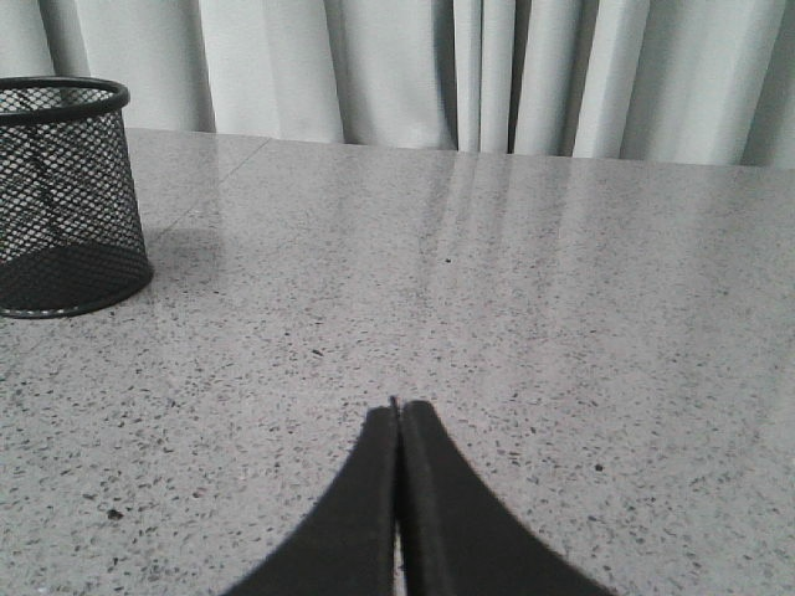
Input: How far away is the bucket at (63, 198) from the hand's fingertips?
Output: Approximately 225 mm
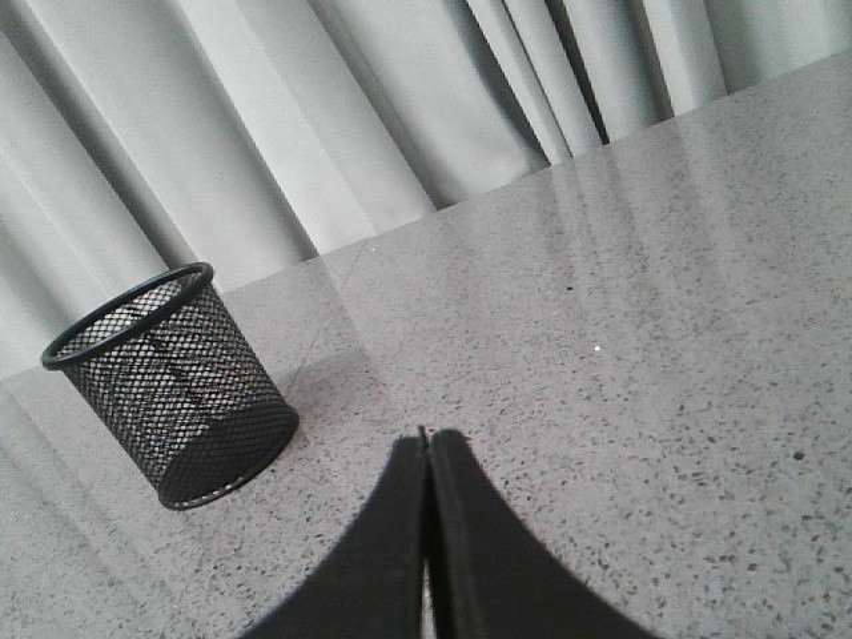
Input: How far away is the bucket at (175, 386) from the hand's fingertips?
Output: Approximately 218 mm
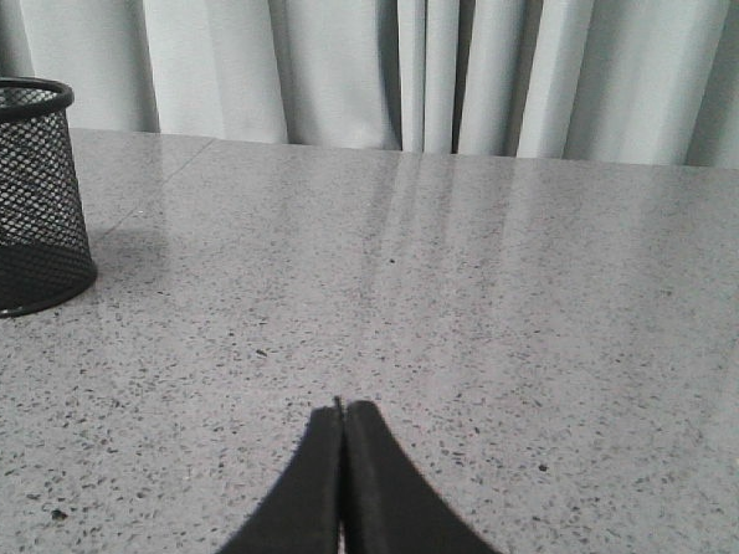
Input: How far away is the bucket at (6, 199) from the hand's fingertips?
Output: Approximately 225 mm
